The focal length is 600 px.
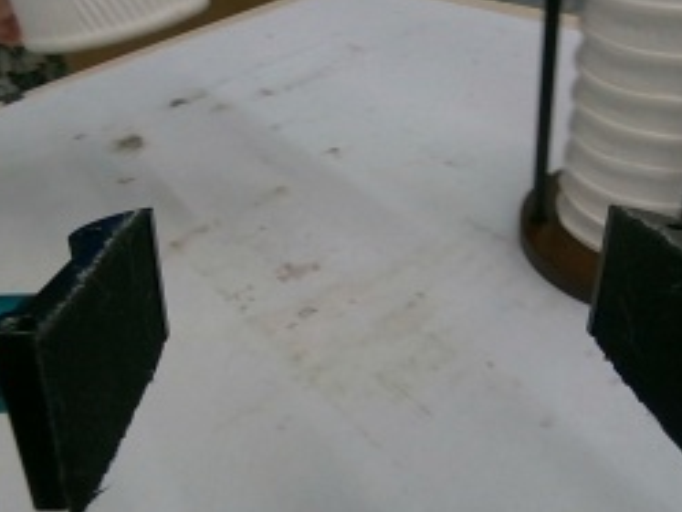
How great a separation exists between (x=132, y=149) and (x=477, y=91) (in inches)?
9.68

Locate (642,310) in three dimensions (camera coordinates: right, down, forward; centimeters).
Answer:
(4.8, 0.9, 9.5)

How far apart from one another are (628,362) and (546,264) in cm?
16.4

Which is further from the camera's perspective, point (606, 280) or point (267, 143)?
point (267, 143)

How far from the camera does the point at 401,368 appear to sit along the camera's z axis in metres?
0.23

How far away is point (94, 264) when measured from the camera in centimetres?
8.4

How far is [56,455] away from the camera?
7.2 cm

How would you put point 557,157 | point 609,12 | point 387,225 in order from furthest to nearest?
point 557,157
point 387,225
point 609,12

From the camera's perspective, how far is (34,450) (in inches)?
2.82

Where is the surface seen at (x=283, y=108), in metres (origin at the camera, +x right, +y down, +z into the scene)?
(-0.043, -0.109, 0.442)

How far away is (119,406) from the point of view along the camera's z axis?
8.8 centimetres

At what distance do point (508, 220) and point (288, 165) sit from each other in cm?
14.2

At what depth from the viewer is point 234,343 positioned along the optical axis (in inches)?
10.15

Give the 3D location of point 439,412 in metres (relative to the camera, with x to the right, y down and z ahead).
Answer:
(0.036, 0.057, 0.216)

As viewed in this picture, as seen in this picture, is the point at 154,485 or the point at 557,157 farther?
the point at 557,157

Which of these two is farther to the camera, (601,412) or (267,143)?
(267,143)

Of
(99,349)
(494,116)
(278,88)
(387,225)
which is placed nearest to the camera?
(99,349)

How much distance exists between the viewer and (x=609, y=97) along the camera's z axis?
0.22 m

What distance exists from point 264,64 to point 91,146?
0.17 m

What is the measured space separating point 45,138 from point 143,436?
1.060 ft

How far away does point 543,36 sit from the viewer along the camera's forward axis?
22.8cm

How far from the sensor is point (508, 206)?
30.8 cm

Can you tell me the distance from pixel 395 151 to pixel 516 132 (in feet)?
0.24
